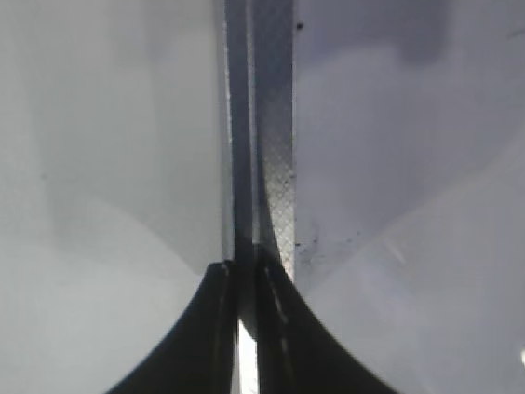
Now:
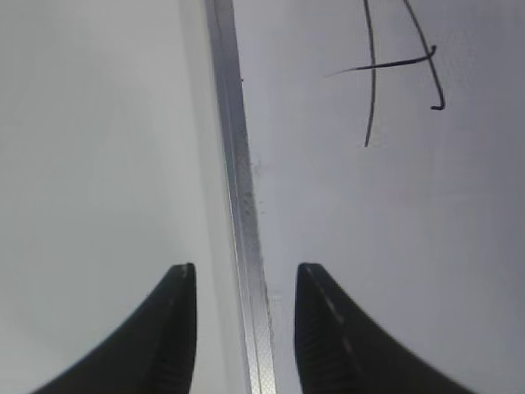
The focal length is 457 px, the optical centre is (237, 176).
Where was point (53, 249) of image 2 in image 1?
out of view
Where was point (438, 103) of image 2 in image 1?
out of view
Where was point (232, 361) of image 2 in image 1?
out of view
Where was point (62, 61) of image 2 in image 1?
out of view
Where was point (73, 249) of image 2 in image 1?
out of view
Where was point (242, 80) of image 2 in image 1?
[298, 35]
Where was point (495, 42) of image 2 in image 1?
out of view
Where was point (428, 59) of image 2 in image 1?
out of view
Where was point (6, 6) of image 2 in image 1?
out of view
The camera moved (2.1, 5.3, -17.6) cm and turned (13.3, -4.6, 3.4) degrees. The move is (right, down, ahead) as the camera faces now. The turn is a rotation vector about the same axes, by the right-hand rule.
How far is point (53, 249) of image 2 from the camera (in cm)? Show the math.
Same point in image 1: out of view, so can't triangulate
Estimated depth ≈ 30.9 cm
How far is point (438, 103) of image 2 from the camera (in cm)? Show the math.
Same point in image 1: out of view, so can't triangulate
Estimated depth ≈ 31.0 cm
